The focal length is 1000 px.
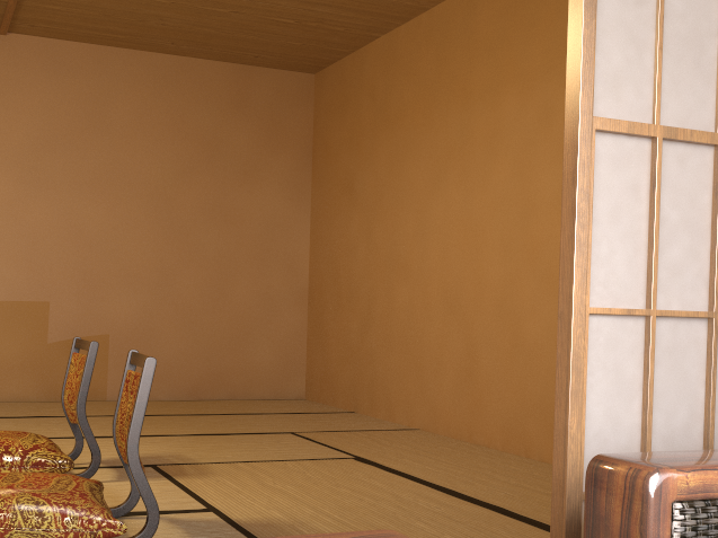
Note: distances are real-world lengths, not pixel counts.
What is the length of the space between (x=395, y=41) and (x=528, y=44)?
160cm

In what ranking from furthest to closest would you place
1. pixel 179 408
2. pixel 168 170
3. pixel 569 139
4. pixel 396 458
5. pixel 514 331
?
pixel 168 170 → pixel 179 408 → pixel 514 331 → pixel 396 458 → pixel 569 139

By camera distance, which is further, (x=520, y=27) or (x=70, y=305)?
(x=70, y=305)

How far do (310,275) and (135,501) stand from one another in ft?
14.9

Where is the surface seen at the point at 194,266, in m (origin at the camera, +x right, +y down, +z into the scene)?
(-1.21, -0.01, 7.36)

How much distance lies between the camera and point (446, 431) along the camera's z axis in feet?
18.4

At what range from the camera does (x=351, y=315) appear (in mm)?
6926

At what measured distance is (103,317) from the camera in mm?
7089

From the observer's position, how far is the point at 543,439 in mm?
4721

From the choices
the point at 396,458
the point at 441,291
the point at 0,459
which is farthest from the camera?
the point at 441,291

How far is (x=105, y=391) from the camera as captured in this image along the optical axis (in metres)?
7.08

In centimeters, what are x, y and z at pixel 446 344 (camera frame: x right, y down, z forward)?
(50, 43, 565)

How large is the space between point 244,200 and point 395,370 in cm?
204

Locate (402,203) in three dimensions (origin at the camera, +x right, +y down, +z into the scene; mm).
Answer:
(274, -405, 6254)

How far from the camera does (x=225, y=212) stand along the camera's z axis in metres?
7.47

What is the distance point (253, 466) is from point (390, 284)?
89.3 inches

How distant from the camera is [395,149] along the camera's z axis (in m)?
6.40

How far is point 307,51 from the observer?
23.3ft

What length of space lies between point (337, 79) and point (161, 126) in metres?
1.31

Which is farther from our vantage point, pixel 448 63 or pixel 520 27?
pixel 448 63

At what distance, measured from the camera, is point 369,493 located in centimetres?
377

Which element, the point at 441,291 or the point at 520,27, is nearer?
the point at 520,27

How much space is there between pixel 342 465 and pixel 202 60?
3.99m
